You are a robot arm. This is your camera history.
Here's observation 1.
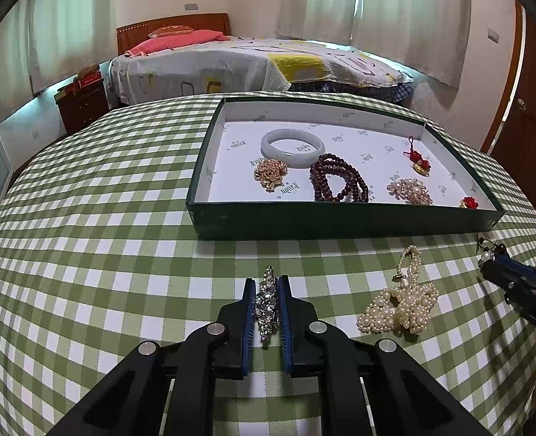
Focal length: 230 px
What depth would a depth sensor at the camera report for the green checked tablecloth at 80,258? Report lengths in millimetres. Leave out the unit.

132

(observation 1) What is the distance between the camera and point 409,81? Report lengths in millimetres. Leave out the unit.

1145

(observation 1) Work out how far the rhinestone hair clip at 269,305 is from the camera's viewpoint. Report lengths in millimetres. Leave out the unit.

113

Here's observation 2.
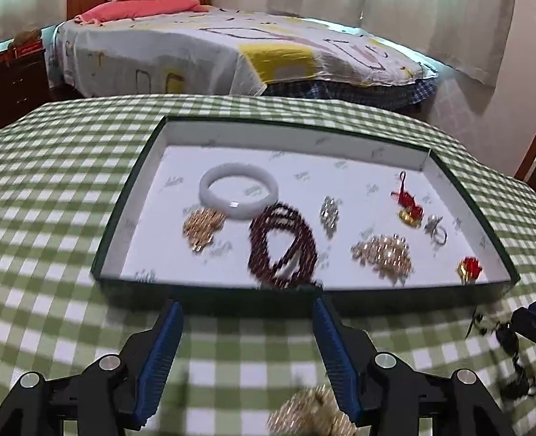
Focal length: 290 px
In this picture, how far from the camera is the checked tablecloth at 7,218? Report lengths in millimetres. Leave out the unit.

191

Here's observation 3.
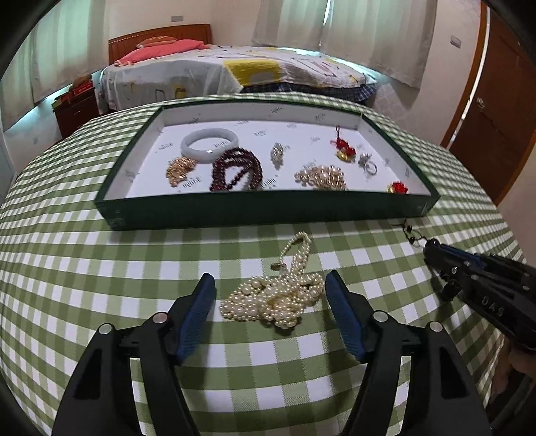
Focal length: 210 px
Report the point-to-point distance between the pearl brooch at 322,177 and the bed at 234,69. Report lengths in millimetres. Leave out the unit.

466

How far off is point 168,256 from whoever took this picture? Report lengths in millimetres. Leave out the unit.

133

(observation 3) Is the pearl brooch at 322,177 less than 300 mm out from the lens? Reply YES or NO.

YES.

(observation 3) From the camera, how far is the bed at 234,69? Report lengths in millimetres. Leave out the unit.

436

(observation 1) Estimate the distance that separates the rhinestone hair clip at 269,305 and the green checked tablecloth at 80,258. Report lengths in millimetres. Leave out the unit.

153

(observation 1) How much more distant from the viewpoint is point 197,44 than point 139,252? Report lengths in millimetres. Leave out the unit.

1271

